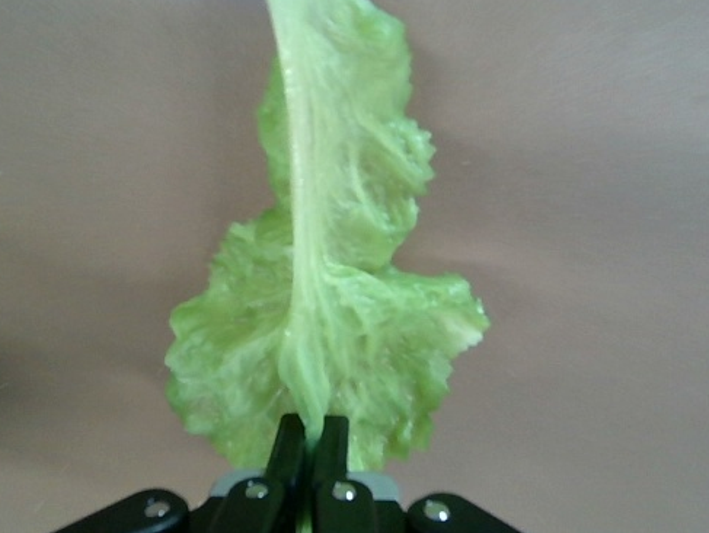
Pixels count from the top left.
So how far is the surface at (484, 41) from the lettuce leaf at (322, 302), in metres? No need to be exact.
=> approx. 0.09 metres
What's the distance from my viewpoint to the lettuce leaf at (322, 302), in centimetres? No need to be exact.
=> approx. 14 centimetres
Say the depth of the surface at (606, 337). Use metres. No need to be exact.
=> approx. 0.20 metres
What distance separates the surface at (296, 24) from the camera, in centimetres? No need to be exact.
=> approx. 13 centimetres
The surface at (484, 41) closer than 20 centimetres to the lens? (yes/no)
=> yes
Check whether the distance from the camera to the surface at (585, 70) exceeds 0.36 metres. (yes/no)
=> no
